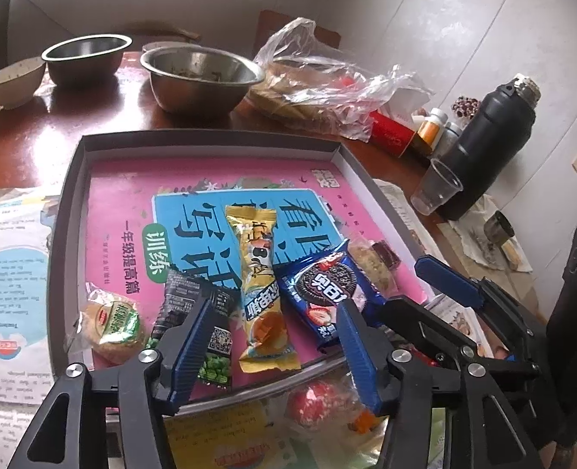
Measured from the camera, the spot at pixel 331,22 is 1.010 m away.
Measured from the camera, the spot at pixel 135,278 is 0.156 m away.
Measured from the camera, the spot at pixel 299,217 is 0.253 m away.
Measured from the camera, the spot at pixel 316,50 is 0.336 m away.
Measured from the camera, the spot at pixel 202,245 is 0.194 m away.
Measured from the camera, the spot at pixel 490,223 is 0.450 m away.
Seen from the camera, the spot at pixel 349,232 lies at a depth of 0.269 m.
